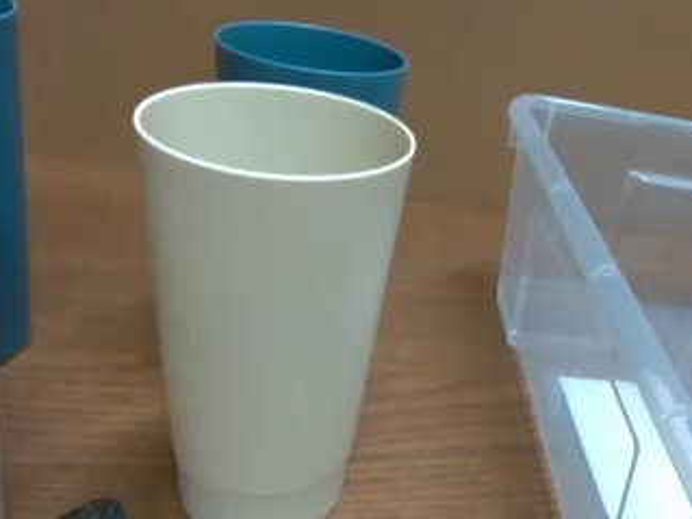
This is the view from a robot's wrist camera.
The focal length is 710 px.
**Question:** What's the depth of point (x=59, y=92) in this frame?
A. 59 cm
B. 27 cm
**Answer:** A.

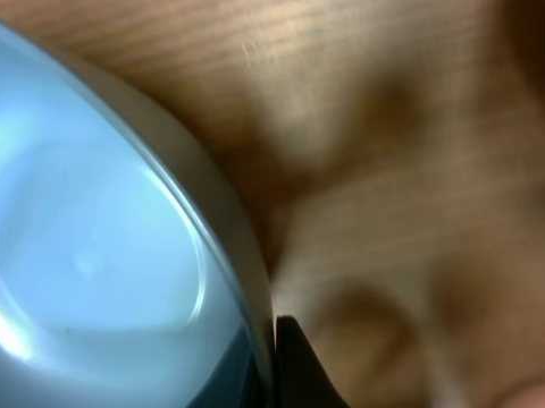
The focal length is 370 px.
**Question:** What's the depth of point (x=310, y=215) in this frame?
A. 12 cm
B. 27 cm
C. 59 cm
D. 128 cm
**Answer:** A.

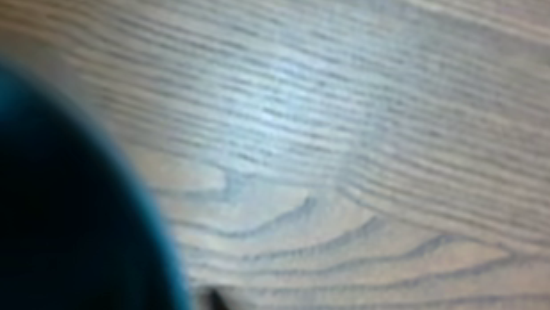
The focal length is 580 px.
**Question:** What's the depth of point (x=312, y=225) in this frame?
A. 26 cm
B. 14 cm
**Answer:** A.

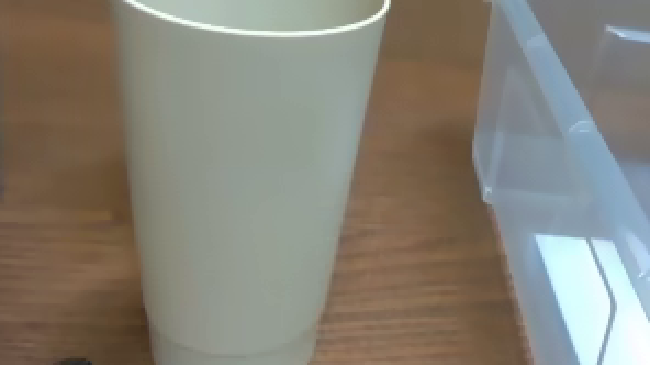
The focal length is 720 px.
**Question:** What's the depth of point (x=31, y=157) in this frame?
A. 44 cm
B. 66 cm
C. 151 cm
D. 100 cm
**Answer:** A.

